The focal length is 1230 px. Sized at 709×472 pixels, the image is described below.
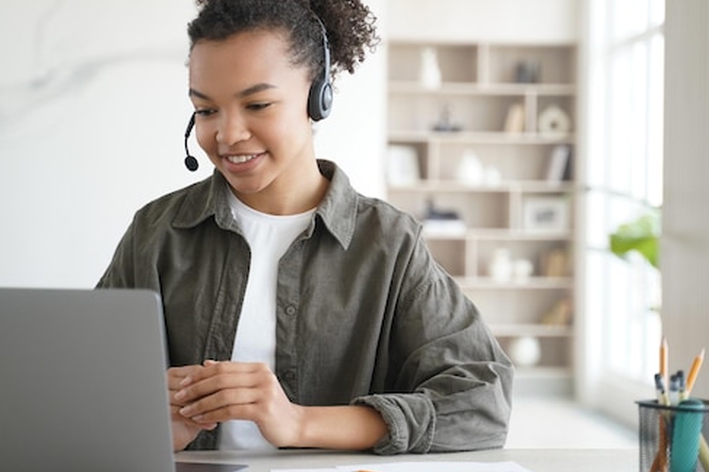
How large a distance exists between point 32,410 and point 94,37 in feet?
22.4

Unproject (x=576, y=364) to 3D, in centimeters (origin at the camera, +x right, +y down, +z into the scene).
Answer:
(147, 85, 811)

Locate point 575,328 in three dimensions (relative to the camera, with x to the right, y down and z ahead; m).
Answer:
(1.47, 0.62, 8.16)

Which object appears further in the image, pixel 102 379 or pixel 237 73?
pixel 237 73

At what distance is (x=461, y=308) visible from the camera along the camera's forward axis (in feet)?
5.91

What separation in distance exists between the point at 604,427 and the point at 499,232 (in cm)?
168

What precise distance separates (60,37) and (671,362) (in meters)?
4.64

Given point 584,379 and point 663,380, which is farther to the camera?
point 584,379

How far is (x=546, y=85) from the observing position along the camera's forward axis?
827 centimetres

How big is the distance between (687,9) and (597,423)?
10.1 feet

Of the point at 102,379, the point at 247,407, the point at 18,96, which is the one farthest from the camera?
the point at 18,96

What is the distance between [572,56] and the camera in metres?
8.25

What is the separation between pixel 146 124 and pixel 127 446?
22.1 ft

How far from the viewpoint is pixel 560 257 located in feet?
27.0

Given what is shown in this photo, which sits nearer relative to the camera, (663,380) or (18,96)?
(663,380)

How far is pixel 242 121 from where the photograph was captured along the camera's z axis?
1711mm

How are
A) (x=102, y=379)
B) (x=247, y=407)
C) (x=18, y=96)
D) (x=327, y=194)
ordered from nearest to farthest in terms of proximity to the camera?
1. (x=102, y=379)
2. (x=247, y=407)
3. (x=327, y=194)
4. (x=18, y=96)

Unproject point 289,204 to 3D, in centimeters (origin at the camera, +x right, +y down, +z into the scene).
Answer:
(-10, -5, 189)

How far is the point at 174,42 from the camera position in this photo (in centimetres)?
781

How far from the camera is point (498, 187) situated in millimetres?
8064

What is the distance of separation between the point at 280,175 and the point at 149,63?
20.2 feet

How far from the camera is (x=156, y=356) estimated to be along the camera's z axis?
46.9 inches

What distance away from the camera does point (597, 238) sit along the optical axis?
7903mm
